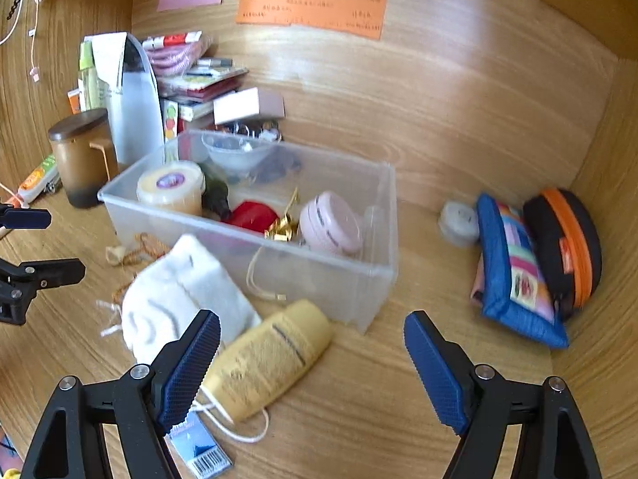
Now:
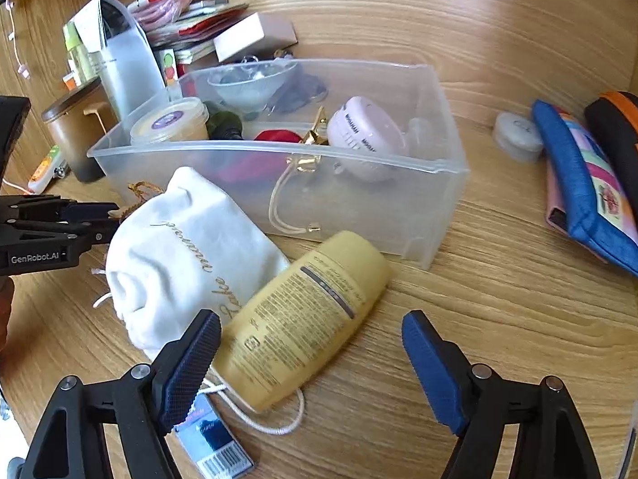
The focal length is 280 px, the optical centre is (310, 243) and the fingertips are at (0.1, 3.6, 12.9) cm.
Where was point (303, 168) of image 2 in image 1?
[276, 242]
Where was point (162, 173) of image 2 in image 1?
[164, 229]
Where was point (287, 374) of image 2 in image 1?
[258, 399]
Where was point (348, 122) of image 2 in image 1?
[317, 215]
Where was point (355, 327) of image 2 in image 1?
[305, 371]
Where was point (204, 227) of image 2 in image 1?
[204, 288]
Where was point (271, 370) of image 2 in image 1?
[248, 395]
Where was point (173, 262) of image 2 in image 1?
[181, 312]
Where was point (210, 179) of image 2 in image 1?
[207, 247]
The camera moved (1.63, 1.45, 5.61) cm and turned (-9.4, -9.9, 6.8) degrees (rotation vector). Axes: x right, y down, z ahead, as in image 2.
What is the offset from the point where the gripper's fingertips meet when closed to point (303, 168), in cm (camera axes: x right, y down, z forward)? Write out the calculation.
In image 1: (276, 242)
Lens distortion: too large to triangulate
Depth by eye ≈ 13.0 cm
Right of the camera = (x − centre x) × depth / focal length = (303 − 310) × 13.0 / 280 = -0.3 cm
Down from the camera = (y − centre y) × depth / focal length = (168 − 243) × 13.0 / 280 = -3.5 cm
Offset = (right, down, depth) − fingertips = (-0.3, -3.5, 13.0) − (0.1, 3.6, 12.9) = (-0.4, -7.1, 0.1) cm
Between the fingers? no
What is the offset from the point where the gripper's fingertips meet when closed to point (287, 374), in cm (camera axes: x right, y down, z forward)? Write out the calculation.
In image 1: (258, 399)
Lens distortion: too large to triangulate
Depth by eye ≈ 11.3 cm
Right of the camera ≈ -1.0 cm
Down from the camera ≈ 5.7 cm
Offset = (right, down, depth) − fingertips = (-1.0, 5.7, 11.3) − (0.1, 3.6, 12.9) = (-1.1, 2.1, -1.6) cm
Between the fingers? maybe
